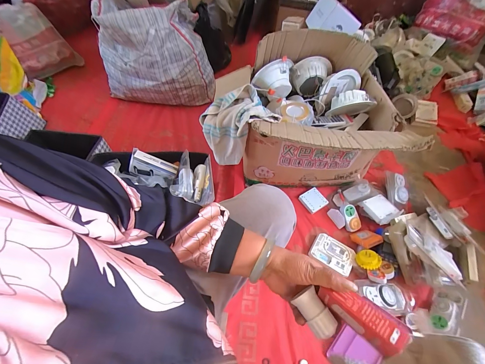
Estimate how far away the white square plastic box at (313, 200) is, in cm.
92.4
